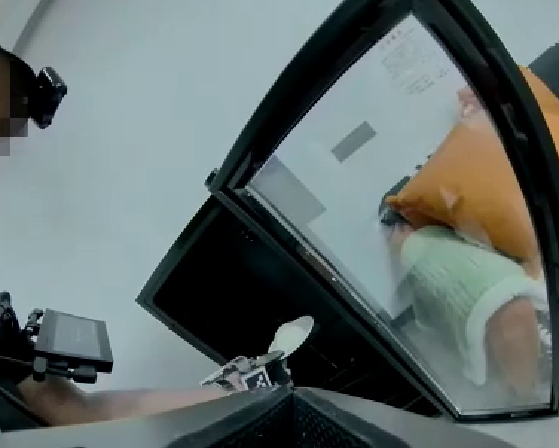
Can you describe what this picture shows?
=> A tilted view shows an arm and a gripper-like device by a dark open compartment, with a black-framed clear panel in front of orange and pale green soft-looking items.
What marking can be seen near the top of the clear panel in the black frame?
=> There is a block of small printed text that is too blurry to read.
Range to the surface at (x=424, y=274)? Report lengths in centimetres.
=> About 48.9 cm
camera to the plate near (x=295, y=335) distance pls
Report lengths in centimetres.
=> About 50.0 cm
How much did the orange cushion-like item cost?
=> The photo can't tell us that.
